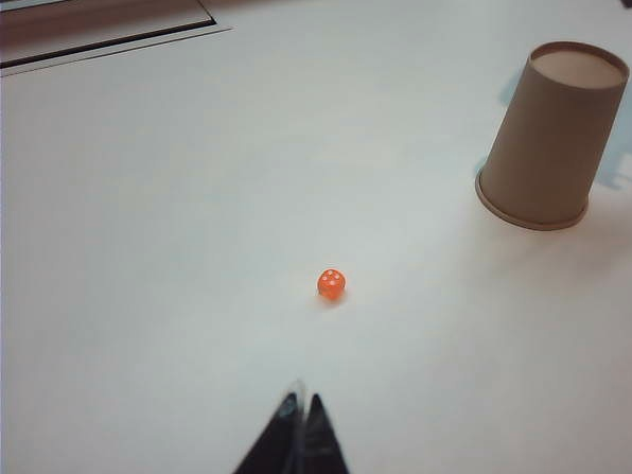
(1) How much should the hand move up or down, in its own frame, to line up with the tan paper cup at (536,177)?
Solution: 3.5 centimetres down.
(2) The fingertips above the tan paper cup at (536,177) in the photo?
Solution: No.
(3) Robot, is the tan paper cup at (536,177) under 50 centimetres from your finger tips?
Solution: Yes.
